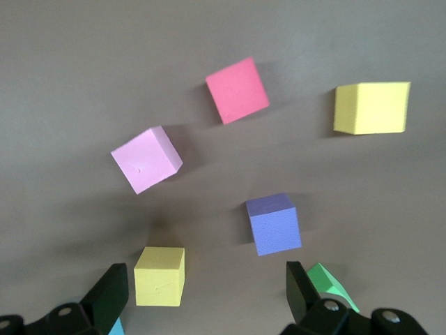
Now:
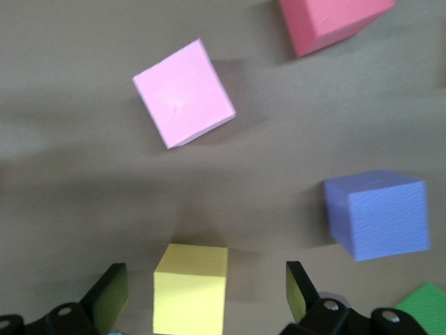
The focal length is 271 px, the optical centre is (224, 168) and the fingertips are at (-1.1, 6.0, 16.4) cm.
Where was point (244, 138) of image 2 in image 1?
[191, 176]
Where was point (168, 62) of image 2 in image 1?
[132, 143]
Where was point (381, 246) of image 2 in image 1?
[273, 246]
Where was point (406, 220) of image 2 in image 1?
[286, 231]
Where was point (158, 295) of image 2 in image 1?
[137, 283]
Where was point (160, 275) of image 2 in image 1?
[138, 270]
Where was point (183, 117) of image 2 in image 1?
[144, 175]
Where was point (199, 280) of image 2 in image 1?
[163, 272]
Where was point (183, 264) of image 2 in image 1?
[153, 261]
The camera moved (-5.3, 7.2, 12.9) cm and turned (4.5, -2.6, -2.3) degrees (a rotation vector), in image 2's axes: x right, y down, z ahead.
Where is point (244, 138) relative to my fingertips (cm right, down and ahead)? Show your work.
Match in image 1: (191, 176)
Lens distortion: small
Without the rotation = (191, 176) rotated by (-4.5, 2.6, 2.3) degrees = (203, 196)
Parallax in y = 196 - 138 = 58 px
Pixels from centre = 196 - 168 = 28 px
Depth = (focal length * move down - pixels from centre * move ahead) / parallax = (271 * 7.2 - 28 * 12.9) / 58 = (1951.2 - 361.2) / 58 = 1590 / 58 = 27.4 cm
Right of the camera = (x - centre x) * depth / focal length = (244 - 224) * 27.4 / 271 = 2.0 cm
Down from the camera = (y - centre y) * depth / focal length = (138 - 168) * 27.4 / 271 = -3.0 cm
From the fingertips = (right, down, depth) - fingertips = (2.0, -3.0, 27.4) - (-1.1, 6.0, 16.4) = (3.1, -9.0, 11.0) cm
Would closing now pinch that exact spot? no
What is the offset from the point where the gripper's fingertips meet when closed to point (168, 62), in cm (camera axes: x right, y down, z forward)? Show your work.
Match in image 1: (132, 143)
Lens distortion: small
Without the rotation = (132, 143) rotated by (-4.5, 2.6, 2.3) degrees = (147, 161)
Parallax in y = 161 - 62 = 99 px
Pixels from centre = 161 - 168 = -7 px
Depth = (focal length * move down - pixels from centre * move ahead) / parallax = (271 * 7.2 - (-7) * 12.9) / 99 = (1951.2 - (-90.3)) / 99 = 2041.5 / 99 = 20.6 cm
Right of the camera = (x - centre x) * depth / focal length = (168 - 224) * 20.6 / 271 = -4.3 cm
Down from the camera = (y - centre y) * depth / focal length = (62 - 168) * 20.6 / 271 = -8.1 cm
From the fingertips = (right, down, depth) - fingertips = (-4.3, -8.1, 20.6) - (-1.1, 6.0, 16.4) = (-3.2, -14.1, 4.2) cm
Would closing now pinch that exact spot? no
